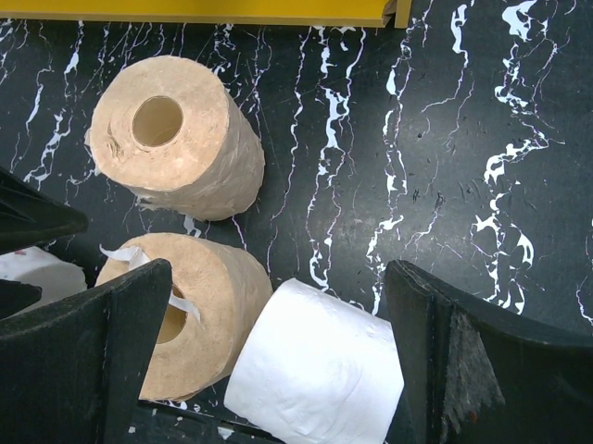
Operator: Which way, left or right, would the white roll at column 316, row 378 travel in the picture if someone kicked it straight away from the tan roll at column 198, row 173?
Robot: Right
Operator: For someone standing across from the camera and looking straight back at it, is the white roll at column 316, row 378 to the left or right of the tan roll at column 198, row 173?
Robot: Left
